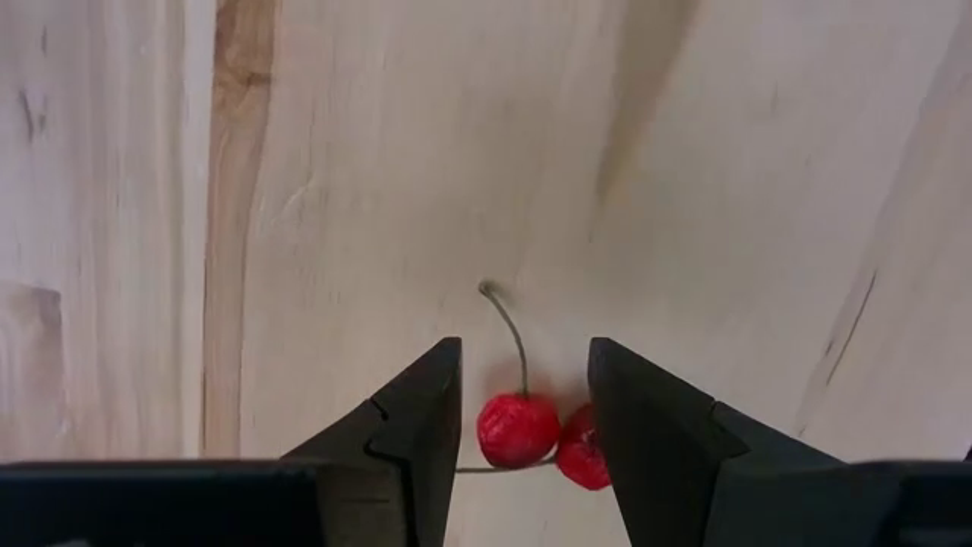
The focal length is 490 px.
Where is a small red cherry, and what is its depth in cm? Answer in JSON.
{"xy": [582, 464], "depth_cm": 13.3}
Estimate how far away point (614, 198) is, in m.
0.130
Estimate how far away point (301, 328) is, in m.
0.146
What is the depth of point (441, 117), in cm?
12.7
